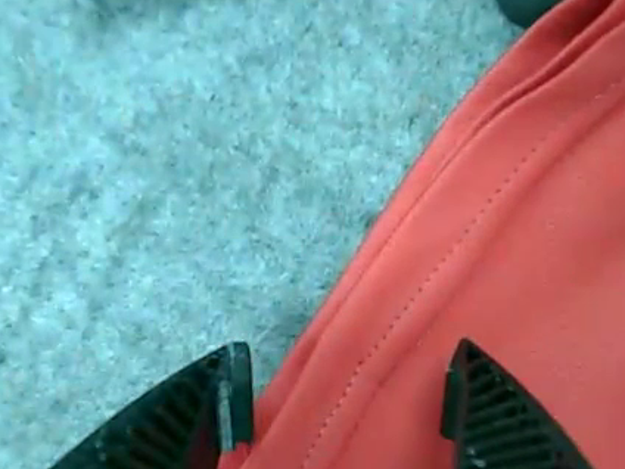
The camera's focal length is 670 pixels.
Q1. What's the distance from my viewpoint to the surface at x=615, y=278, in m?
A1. approx. 0.139 meters

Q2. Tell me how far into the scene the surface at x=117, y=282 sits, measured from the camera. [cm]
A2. approx. 14.7 centimeters

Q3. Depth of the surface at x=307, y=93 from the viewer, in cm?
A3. approx. 14.7 centimeters

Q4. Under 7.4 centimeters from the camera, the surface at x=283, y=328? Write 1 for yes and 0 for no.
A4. 0

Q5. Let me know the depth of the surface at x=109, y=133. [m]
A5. approx. 0.143 meters

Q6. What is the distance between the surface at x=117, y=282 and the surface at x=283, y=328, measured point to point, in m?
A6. approx. 0.039 meters

